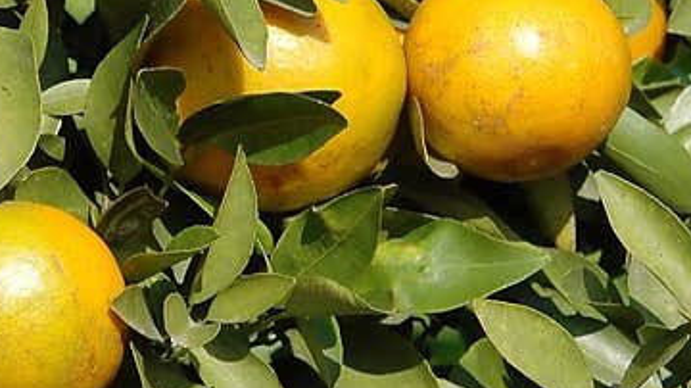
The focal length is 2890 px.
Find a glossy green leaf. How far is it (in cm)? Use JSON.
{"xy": [0, 106], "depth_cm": 77.5}
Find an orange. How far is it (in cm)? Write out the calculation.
Pixel: (294, 66)
Endpoints: (146, 64), (404, 97)
Size in pixels = √((404 − 146)² + (97 − 64)²) = 260 px
Real size ≈ 7.1 cm
Distance = focal length × real size ÷ size in pixels = 2890 × 7.1 ÷ 260 = 78.9 cm
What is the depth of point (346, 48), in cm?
78.9
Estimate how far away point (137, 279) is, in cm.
79.2
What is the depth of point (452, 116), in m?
0.801
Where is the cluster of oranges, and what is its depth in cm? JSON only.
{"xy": [60, 275], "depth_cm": 76.2}
